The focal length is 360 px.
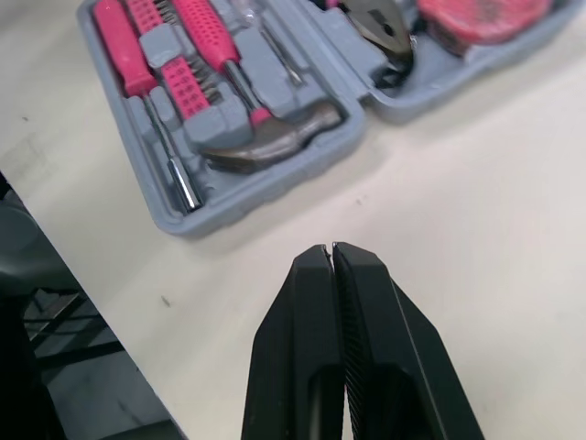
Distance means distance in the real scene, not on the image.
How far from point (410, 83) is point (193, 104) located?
0.384 feet

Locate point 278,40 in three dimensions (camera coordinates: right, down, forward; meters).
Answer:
(-0.010, -0.104, 0.208)

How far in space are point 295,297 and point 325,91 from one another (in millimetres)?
149

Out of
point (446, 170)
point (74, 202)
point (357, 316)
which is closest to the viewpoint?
point (357, 316)

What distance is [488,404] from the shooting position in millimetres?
146

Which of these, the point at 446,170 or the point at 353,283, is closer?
the point at 353,283

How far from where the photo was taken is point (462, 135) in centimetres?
18.2

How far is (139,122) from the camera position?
8.14 inches

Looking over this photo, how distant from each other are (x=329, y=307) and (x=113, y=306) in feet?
0.51

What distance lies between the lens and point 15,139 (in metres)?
0.24

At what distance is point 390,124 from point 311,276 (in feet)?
0.46

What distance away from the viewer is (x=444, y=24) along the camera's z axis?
7.36 inches

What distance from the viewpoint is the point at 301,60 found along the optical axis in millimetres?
200

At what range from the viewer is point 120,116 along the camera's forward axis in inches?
8.11

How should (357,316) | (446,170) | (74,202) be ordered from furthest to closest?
(74,202), (446,170), (357,316)

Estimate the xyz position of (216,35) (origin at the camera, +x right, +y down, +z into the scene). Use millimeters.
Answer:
(-47, -109, 212)

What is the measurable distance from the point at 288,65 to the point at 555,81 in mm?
139

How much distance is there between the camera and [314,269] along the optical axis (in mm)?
78

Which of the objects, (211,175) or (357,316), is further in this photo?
(211,175)

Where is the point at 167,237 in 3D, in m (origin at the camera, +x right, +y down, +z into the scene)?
(-0.068, 0.009, 0.190)

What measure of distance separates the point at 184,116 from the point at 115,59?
67mm

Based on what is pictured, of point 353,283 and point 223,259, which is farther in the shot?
point 223,259

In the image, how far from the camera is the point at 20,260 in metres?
0.31
